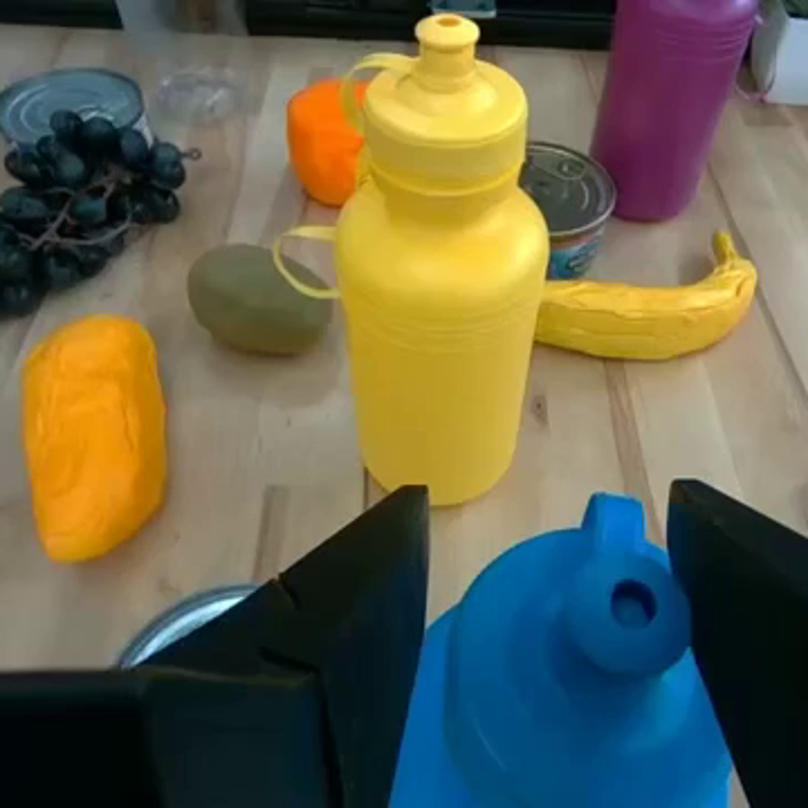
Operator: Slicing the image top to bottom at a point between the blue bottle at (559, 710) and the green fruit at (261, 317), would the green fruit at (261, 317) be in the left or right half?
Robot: left
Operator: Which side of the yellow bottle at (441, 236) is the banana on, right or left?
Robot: right
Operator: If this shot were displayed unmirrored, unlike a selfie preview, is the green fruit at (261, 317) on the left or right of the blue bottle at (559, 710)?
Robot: left
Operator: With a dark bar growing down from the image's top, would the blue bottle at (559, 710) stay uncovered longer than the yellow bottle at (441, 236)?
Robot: yes
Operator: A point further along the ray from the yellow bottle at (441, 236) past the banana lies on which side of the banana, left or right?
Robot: right
